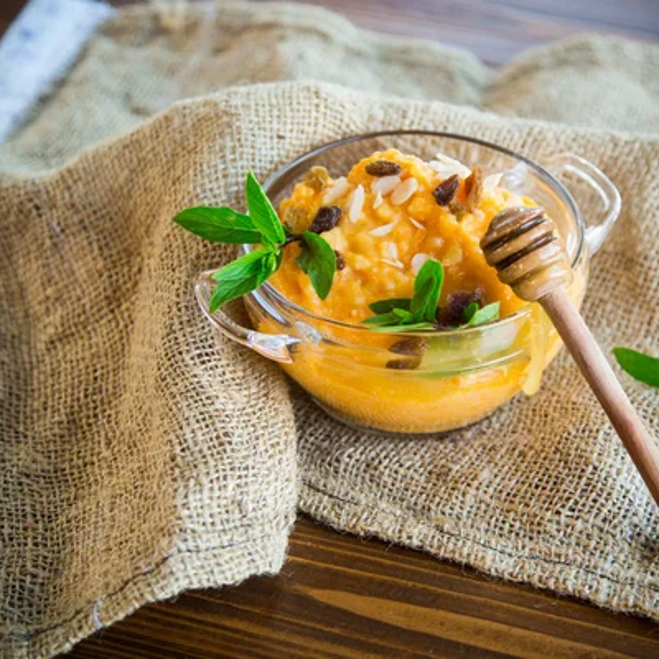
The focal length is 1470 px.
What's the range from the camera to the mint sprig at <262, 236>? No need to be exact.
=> 0.56 m
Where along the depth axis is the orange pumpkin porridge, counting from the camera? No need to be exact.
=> 0.56 m
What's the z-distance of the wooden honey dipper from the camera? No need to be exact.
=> 0.53 m
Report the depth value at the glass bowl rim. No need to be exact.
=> 0.63 m
